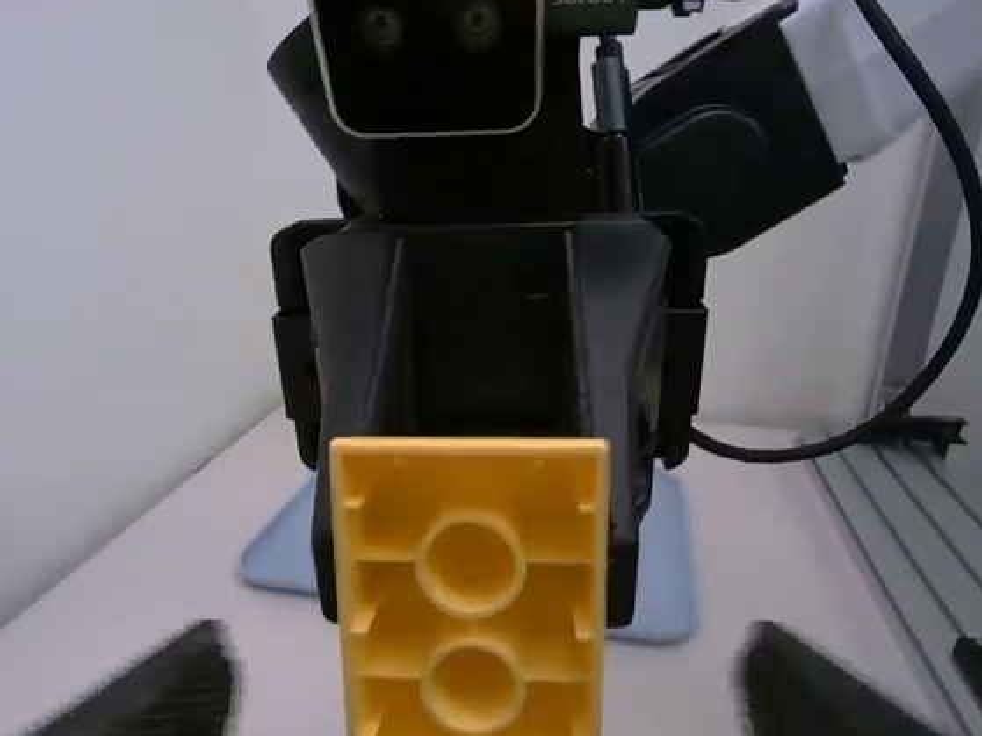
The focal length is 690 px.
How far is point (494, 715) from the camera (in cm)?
8.0
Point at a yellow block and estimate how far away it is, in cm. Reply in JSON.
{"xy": [469, 540], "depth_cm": 8.3}
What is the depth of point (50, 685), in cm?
46.9
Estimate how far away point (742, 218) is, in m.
0.217
